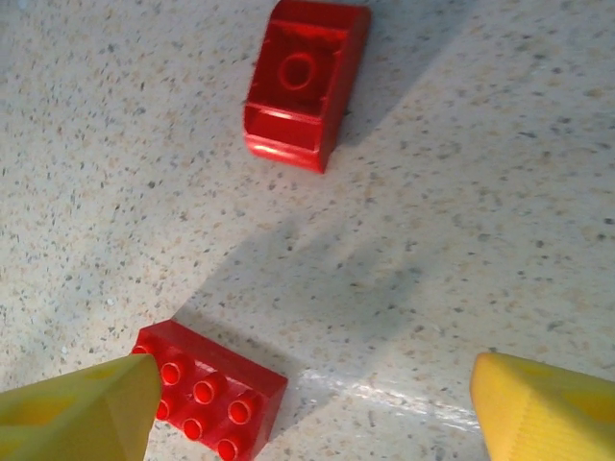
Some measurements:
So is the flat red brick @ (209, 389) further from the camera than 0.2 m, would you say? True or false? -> False.
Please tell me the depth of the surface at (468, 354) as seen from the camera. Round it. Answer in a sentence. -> From the viewpoint of this photo, the surface at (468, 354) is 0.13 m away.
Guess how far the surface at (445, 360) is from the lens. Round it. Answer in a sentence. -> The surface at (445, 360) appears at a camera distance of 0.14 m.
